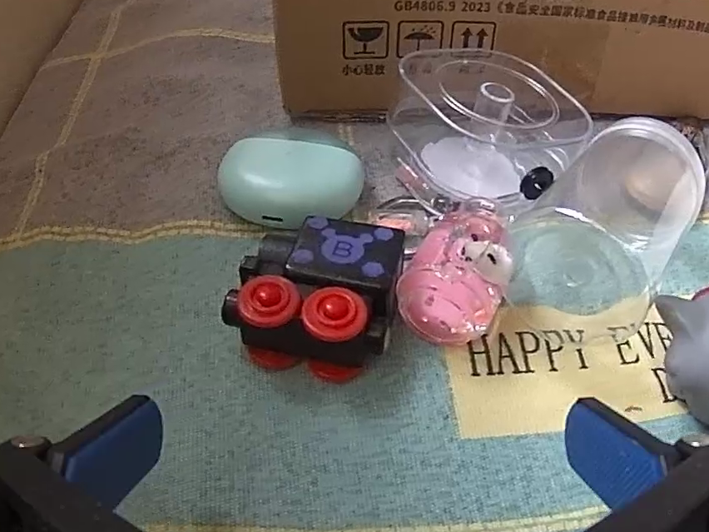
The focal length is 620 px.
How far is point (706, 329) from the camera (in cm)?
17.4
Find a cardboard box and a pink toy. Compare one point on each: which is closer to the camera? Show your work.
Cardboard box: pixel (614, 9), depth ≈ 25.6 cm
Pink toy: pixel (453, 284), depth ≈ 20.5 cm
Depths: 20.5 < 25.6
Closer: pink toy
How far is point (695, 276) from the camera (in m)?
0.237
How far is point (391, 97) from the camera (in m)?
0.290
